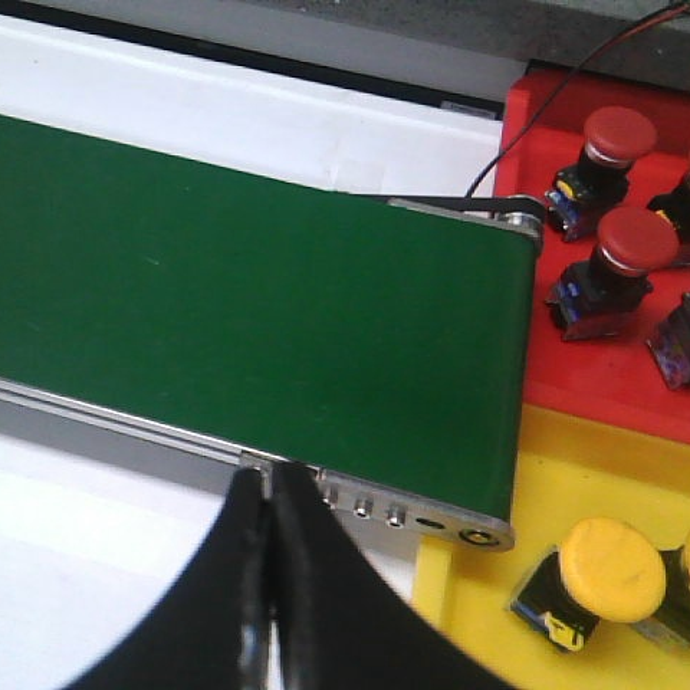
Input: Hit the yellow button at (611, 571) sideways toward the nearest side edge of the frame. Which way is that, left or right?
Output: right
Input: Suppose someone stood far beyond both objects, looking straight back toward the camera. Which would be farther from them, the small red-capped push button at (621, 135) or the yellow button at (611, 571)?
Output: the yellow button
Input: Moving at the same steady speed straight from the camera, which could the gripper reach first, the small red-capped push button at (621, 135) or the yellow button at (611, 571)?
Output: the yellow button
Input: If the robot turns its camera a little to the left, does the red plastic tray at (605, 380) move toward the middle of the view?
Output: no
